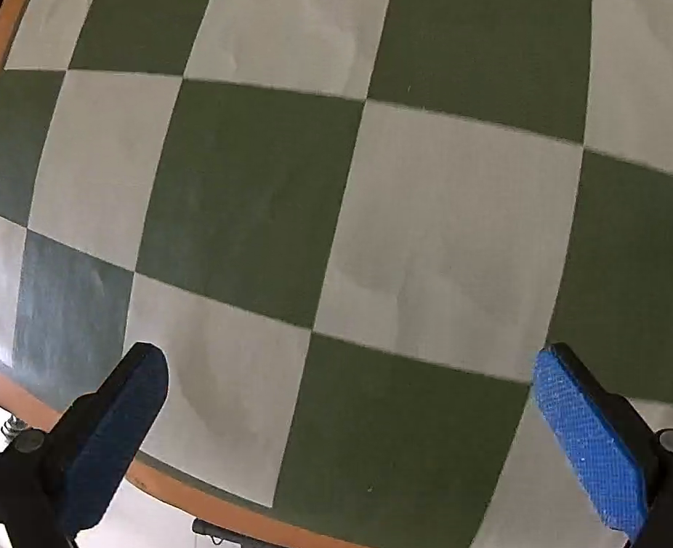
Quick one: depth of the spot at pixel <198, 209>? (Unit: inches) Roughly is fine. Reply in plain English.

In this image, the depth of the spot at pixel <198, 209> is roughly 6 inches.

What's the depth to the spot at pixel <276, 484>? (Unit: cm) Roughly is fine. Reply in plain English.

The distance between the lens and the spot at pixel <276, 484> is 15 centimetres.

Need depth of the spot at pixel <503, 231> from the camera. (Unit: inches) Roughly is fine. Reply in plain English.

In camera coordinates, the spot at pixel <503, 231> has a depth of 5 inches.

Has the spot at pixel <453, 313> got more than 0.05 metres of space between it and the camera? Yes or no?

yes

